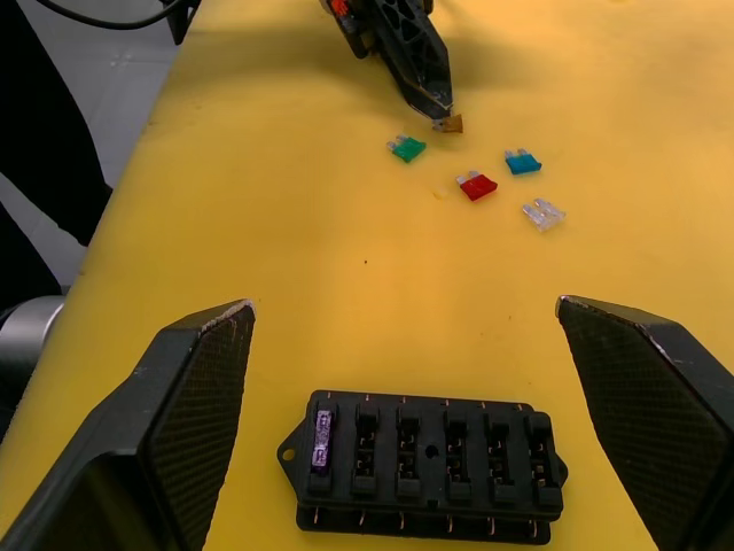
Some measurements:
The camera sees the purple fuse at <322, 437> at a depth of 0.150 meters.
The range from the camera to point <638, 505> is 0.076 meters.
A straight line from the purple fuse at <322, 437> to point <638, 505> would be 0.097 meters long.
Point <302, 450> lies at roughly 0.164 meters from the camera.
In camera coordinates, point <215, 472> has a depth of 0.077 meters.
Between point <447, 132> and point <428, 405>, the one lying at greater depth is point <447, 132>.
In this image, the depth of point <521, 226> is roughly 0.241 meters.
